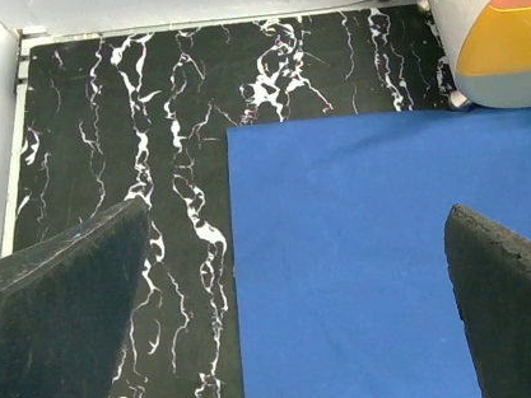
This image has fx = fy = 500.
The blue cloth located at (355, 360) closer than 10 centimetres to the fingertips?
no

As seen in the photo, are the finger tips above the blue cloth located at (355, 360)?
yes

